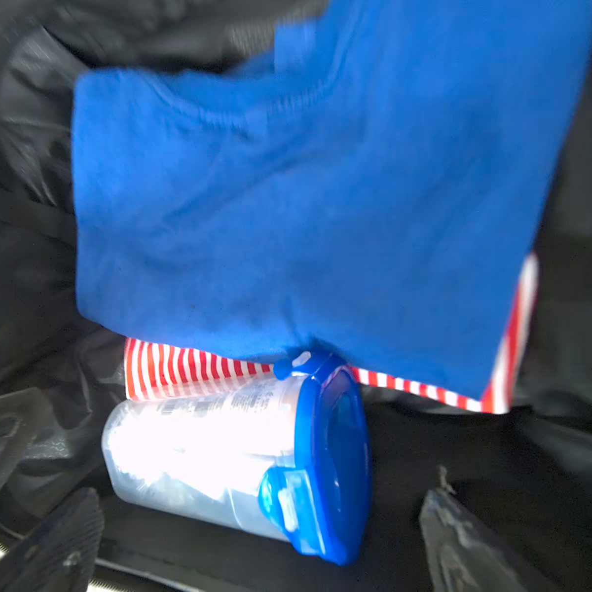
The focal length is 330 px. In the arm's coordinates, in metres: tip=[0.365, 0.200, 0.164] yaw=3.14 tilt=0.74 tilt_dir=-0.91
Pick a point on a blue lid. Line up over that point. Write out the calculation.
Blue lid: pixel (314, 494)
Where the gripper would land: (302, 463)
Offset right in the image ≈ 0.004 m
Offset up in the image ≈ -0.011 m
Image right, in the arm's axes = (cos(yaw), sin(yaw)) = (cos(3.14), sin(3.14)) = (-1.000, 0.002)
Image up, in the arm's axes = (-sin(yaw), cos(yaw)) = (-0.002, -1.000)
Move = offset right × image right + offset up × image up = 0.004 × (-1.000, 0.002) + (-0.011) × (-0.002, -1.000) = (-0.004, 0.011) m
Target = tip + move = (0.365, 0.200) + (-0.004, 0.011) = (0.361, 0.211) m
Distance to move = √((-0.004)² + 0.011²) = 0.012 m
Lined up before the move (within 0.02 m)? 0.012 < 0.02, so yes
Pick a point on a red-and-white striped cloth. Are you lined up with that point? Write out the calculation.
Red-and-white striped cloth: pixel (163, 366)
Where the gripper would land: (302, 463)
Offset right in the image ≈ -0.115 m
Offset up in the image ≈ 0.033 m
Image right, in the arm's axes = (cos(yaw), sin(yaw)) = (cos(3.14), sin(3.14)) = (-1.000, 0.002)
Image up, in the arm's axes = (-sin(yaw), cos(yaw)) = (-0.002, -1.000)
Move = offset right × image right + offset up × image up = -0.115 × (-1.000, 0.002) + 0.033 × (-0.002, -1.000) = (0.115, -0.033) m
Target = tip + move = (0.365, 0.200) + (0.115, -0.033) = (0.480, 0.167) m
Distance to move = √(0.115² + (-0.033)²) = 0.120 m
Lined up (within 0.02 m)? 0.120 ≥ 0.02, so no
